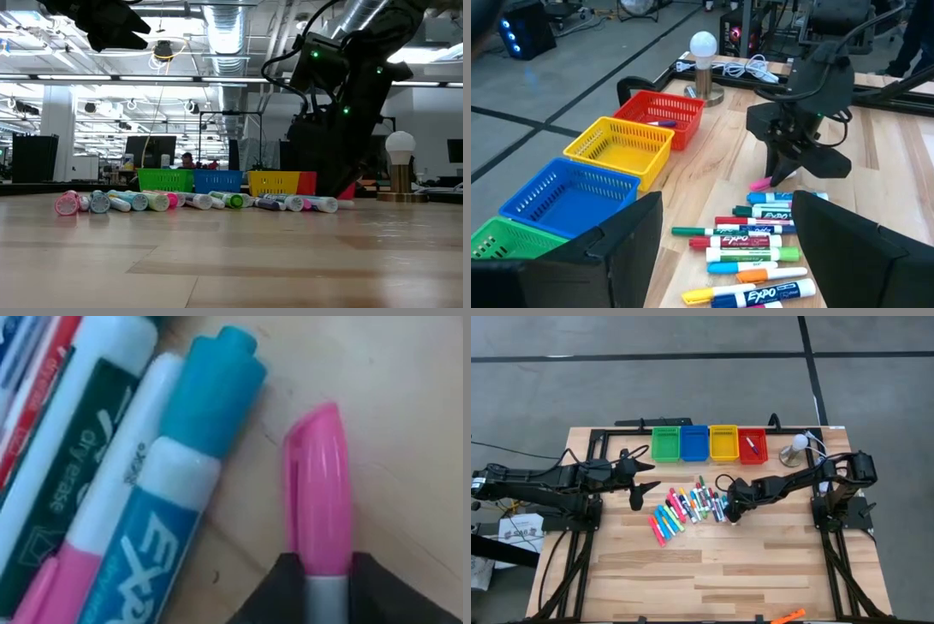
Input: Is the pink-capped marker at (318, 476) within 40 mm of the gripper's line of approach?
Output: yes
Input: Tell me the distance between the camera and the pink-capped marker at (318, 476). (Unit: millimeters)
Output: The pink-capped marker at (318, 476) sits about 102 mm away.
